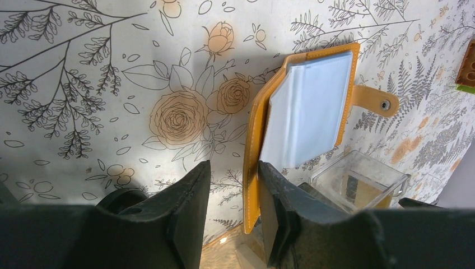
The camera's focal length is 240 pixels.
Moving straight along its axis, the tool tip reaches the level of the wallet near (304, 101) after 6.1 cm.
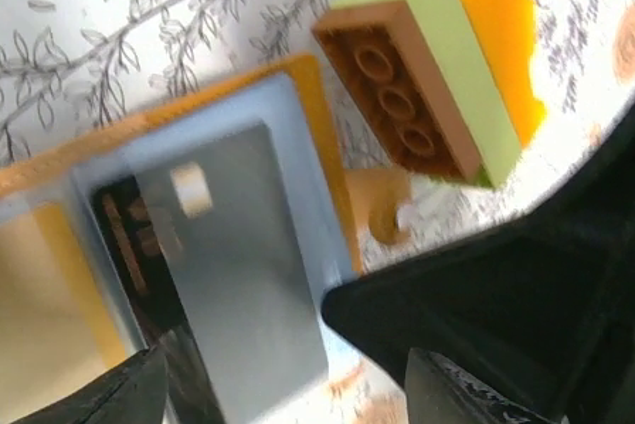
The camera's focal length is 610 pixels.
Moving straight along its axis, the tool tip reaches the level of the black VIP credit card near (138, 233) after 3.4 cm.
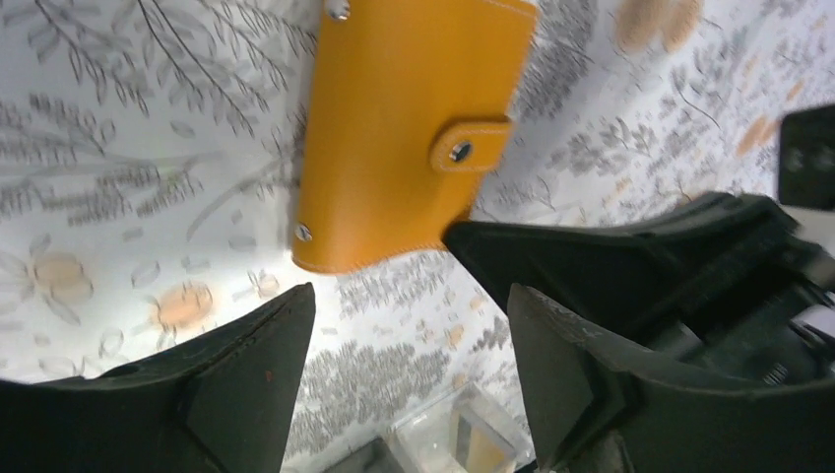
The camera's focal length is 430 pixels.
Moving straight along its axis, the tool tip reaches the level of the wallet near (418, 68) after 4.3 cm.
